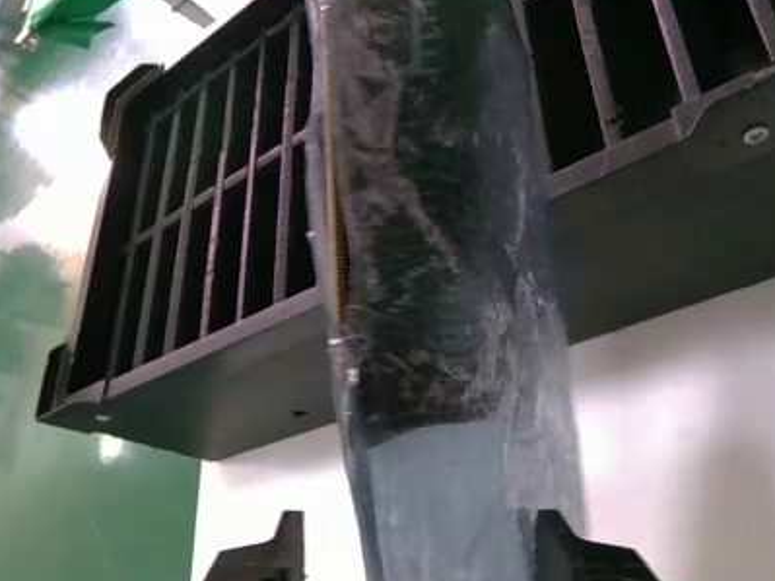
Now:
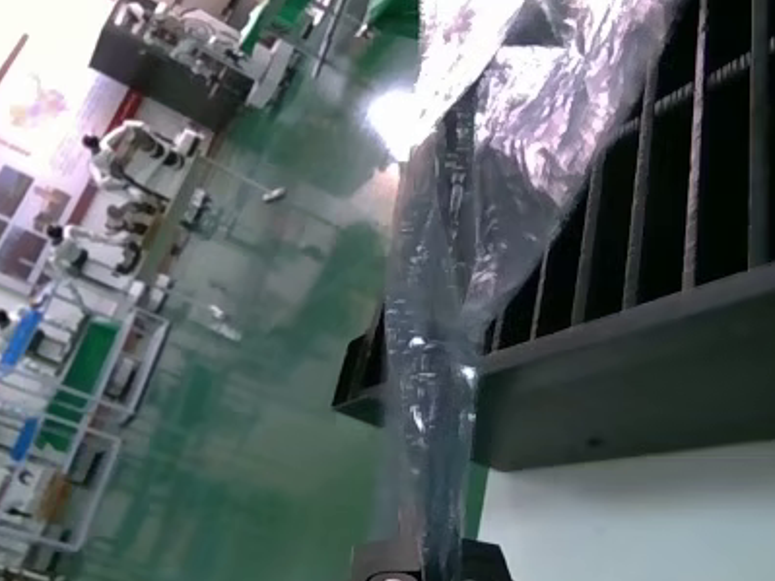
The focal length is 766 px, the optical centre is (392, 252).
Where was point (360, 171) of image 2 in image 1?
[23, 191]
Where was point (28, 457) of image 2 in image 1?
out of view
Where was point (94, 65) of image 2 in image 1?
out of view
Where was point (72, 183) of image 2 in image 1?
out of view
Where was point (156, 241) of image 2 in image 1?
out of view
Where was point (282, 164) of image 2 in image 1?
out of view
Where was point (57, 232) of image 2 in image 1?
out of view
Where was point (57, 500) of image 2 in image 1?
out of view
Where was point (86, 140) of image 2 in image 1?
out of view
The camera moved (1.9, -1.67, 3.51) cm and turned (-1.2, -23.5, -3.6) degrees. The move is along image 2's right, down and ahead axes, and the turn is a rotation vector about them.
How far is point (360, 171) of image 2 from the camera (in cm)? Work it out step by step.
Match in image 1: (23, 191)
Lens distortion: small
Without the rotation = (23, 191) rotated by (1.2, 23.5, 3.6) degrees = (366, 170)
Parallax in x = 366 − 360 = 6 px, too small to triangulate
Estimated depth ≈ 404.3 cm
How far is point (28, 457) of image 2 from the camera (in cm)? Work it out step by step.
Match in image 1: out of view, so can't triangulate
Estimated depth ≈ 582.7 cm
